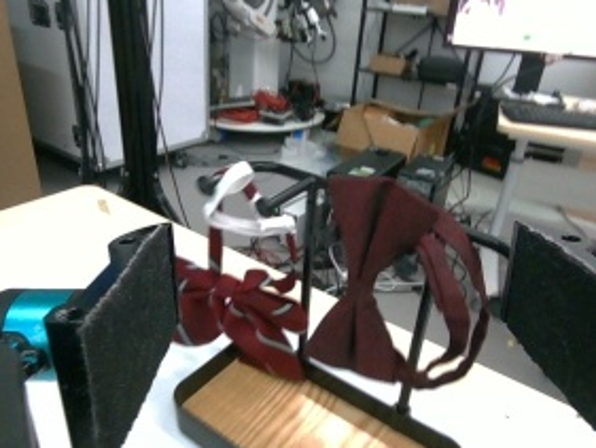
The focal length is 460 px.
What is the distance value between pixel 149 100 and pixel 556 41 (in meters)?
1.249

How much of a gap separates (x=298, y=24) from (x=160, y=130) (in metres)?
1.746

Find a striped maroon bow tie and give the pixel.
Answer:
(240, 311)

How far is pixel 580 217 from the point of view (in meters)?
2.285

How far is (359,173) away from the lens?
1.631 metres

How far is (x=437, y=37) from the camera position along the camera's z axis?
2.882 m

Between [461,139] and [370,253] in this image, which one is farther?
[461,139]

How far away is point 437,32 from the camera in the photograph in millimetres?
2874

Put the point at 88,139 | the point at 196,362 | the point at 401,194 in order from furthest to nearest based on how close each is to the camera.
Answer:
1. the point at 88,139
2. the point at 196,362
3. the point at 401,194

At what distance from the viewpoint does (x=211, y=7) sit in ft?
8.705

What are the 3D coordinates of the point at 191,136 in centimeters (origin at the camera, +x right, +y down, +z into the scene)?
(-59.1, -48.5, 257.5)

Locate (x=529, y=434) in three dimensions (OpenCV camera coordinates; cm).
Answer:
(18.5, 16.8, 36.6)

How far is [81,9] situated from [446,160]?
139.9 cm

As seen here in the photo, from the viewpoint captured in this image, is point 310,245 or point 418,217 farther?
point 310,245

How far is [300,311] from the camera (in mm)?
313

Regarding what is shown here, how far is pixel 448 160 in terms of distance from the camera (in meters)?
1.883

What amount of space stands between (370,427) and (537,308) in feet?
0.933

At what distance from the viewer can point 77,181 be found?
2.138 meters

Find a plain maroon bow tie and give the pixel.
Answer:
(367, 298)
